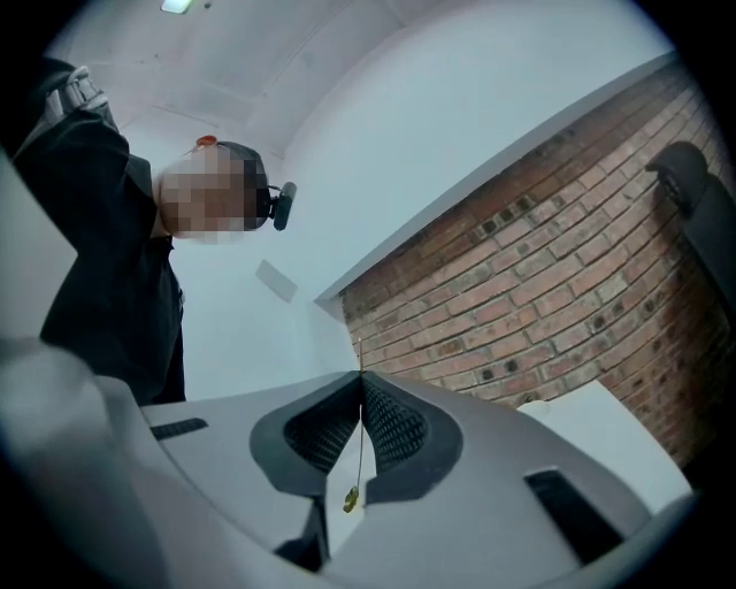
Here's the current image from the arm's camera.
Prompt: How far would I have to move to get from the surface at column 437, row 251 to the surface at column 514, row 361 in a straight line? In m, please.
Response: 0.441 m.

Prompt: How far does the surface at column 216, row 289 lie from the point of view of this shot? In m, please.
Response: 0.668 m.

Prompt: distance camera the surface at column 520, row 226
In m, please.
Response: 0.411 m.

Prompt: Tell me the distance from the viewpoint to the surface at column 499, row 224. In m, please.
Response: 0.453 m.

